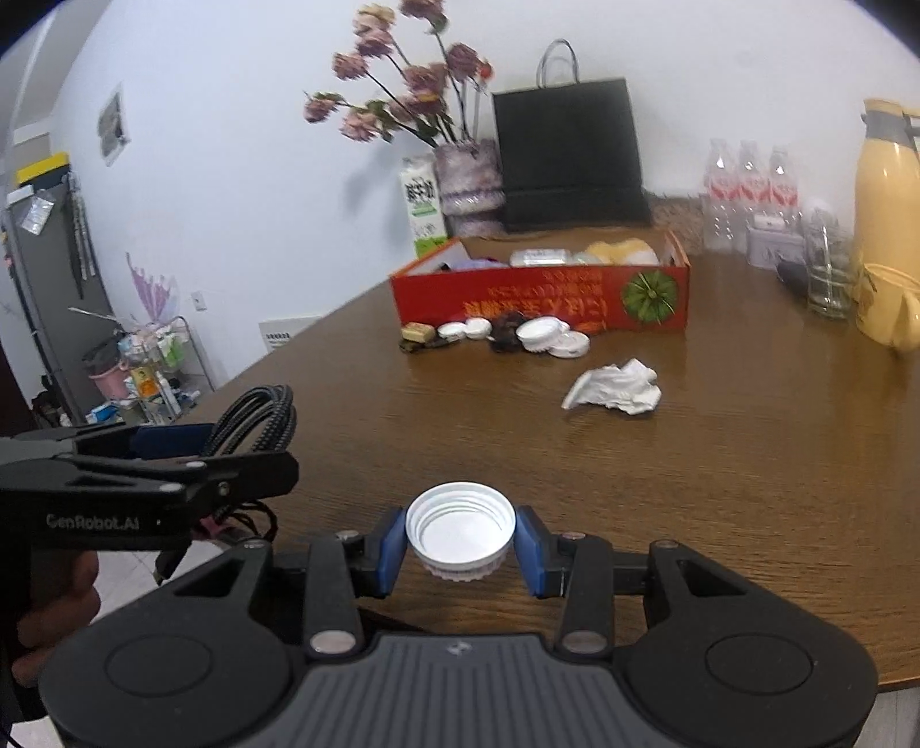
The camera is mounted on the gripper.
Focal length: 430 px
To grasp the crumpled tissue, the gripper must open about 32 mm.
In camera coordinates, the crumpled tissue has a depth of 290 mm.
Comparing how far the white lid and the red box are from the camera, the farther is the red box.
